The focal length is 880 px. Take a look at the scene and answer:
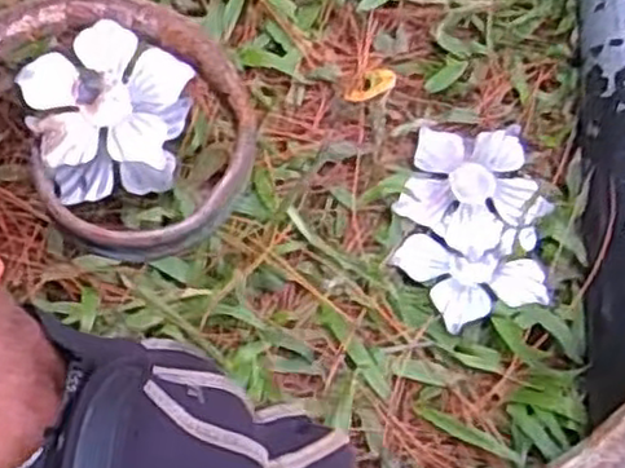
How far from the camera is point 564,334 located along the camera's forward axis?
45.0 centimetres

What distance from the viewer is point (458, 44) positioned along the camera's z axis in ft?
1.723

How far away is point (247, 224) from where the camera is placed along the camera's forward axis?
46.7 cm

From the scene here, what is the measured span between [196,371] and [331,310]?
0.146 meters

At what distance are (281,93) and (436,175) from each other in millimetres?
101

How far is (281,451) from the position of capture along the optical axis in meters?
0.327

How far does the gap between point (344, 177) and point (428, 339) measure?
101 mm

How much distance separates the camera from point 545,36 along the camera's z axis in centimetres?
52.9

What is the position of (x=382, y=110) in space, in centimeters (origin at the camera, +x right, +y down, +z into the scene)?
(4.0, -7.1, 50.5)

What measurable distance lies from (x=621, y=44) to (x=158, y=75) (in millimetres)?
248

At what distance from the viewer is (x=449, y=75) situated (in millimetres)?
518

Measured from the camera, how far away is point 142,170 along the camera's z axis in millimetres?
435

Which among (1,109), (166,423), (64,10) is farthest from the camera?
(1,109)

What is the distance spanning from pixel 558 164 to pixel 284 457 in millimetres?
259

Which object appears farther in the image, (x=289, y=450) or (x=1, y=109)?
(x=1, y=109)

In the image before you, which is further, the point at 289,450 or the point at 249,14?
the point at 249,14

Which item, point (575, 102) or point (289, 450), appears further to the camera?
point (575, 102)

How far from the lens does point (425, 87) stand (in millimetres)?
516

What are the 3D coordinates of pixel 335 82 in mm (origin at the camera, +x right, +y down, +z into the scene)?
(14, -89, 515)

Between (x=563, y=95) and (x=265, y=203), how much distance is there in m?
0.189

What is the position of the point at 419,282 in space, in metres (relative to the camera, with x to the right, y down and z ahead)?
(0.057, 0.026, 0.473)

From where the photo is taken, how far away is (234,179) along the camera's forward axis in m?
0.407

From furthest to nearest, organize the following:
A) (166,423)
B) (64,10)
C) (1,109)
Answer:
1. (1,109)
2. (64,10)
3. (166,423)
